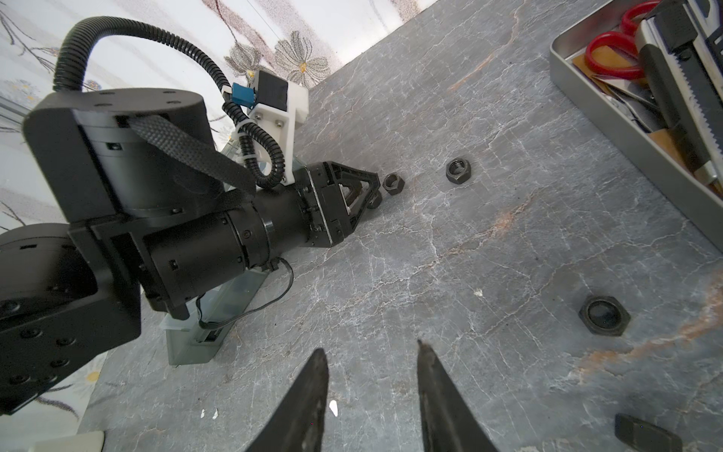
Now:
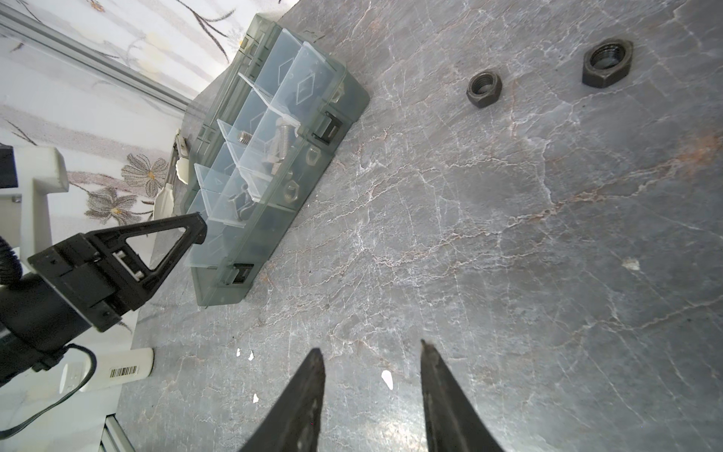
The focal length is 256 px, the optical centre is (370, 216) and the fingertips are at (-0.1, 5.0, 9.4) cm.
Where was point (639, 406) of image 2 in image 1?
[487, 388]
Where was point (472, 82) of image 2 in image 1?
[386, 179]
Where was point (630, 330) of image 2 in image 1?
[480, 336]
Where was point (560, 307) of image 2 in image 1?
[444, 327]
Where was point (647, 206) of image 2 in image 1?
[484, 255]
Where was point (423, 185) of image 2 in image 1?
[362, 248]
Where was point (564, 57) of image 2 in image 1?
[440, 165]
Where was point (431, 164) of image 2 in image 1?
[367, 232]
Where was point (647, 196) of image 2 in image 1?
[483, 249]
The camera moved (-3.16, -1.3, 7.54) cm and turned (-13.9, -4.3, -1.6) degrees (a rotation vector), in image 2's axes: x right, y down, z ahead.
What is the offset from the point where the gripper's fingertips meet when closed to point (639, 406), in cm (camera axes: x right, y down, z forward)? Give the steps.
Same point in image 1: (487, 388)
Lens distortion: small
Without the rotation = (487, 388) rotated by (13.9, 4.3, 1.6) degrees = (491, 316)
Disparity in x = 491 - 639 = -148 px
Pixels from centre = 491 - 370 = 121 px
Depth = (focal length * move right - pixels from centre * move ahead) / disparity = (256 * (-3.16) - 121 * 7.54) / (-148) = (-808.96 - 912.34) / (-148) = -1721.3 / (-148) = 11.6 cm
Right of the camera ~ 12.2 cm
Down from the camera ~ 8.1 cm
From the fingertips = (right, down, depth) - fingertips = (12.2, 8.1, 11.6) - (-0.1, 5.0, 9.4) = (12.3, 3.1, 2.2) cm
Between the fingers? no
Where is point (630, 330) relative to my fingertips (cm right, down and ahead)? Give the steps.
Same point in image 1: (480, 336)
Lens distortion: small
Without the rotation = (480, 336) rotated by (13.9, 4.3, 1.6) degrees = (491, 272)
Disparity in x = 491 - 630 = -139 px
Pixels from centre = 491 - 370 = 121 px
Depth = (focal length * move right - pixels from centre * move ahead) / disparity = (256 * (-3.16) - 121 * 7.54) / (-139) = (-808.96 - 912.34) / (-139) = -1721.3 / (-139) = 12.4 cm
Right of the camera ~ 12.6 cm
Down from the camera ~ 5.2 cm
From the fingertips = (right, down, depth) - fingertips = (12.6, 5.2, 12.4) - (-0.1, 5.0, 9.4) = (12.7, 0.2, 3.0) cm
Between the fingers? no
